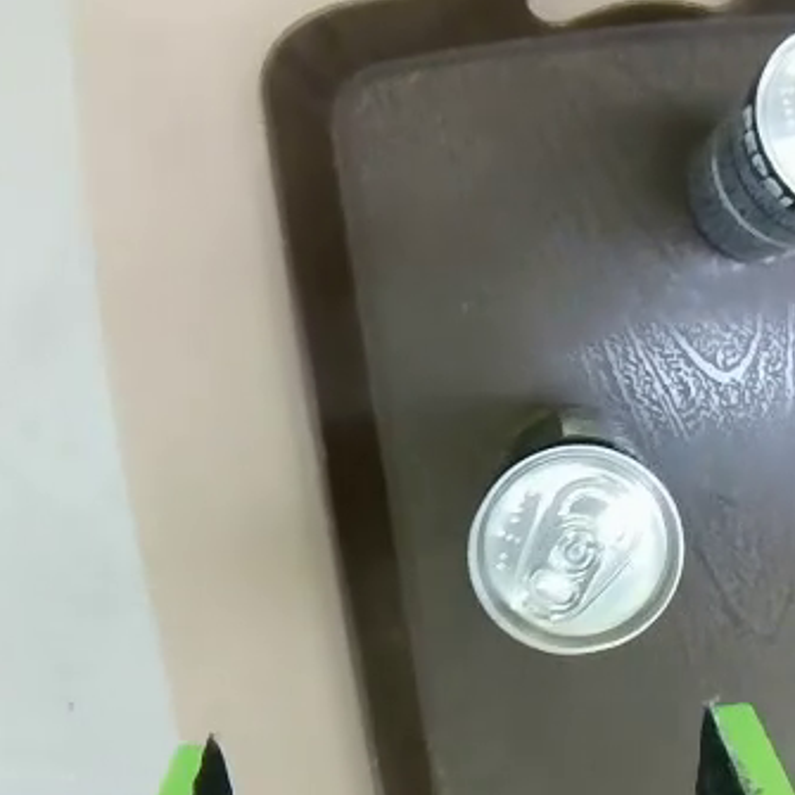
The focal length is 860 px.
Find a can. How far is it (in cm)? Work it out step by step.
Position in the image: (577, 544)
Edges: (516, 640), (638, 458)
Apparent size = sqrt((638 - 516)**2 + (640 - 458)**2) = 219 px
Physical size ~ 5.3 cm
Depth = focal length * physical size / apparent size = 860 * 5.3 / 219 = 20.8 cm
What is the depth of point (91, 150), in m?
0.324
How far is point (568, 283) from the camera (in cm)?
30.4
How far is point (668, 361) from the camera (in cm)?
30.4
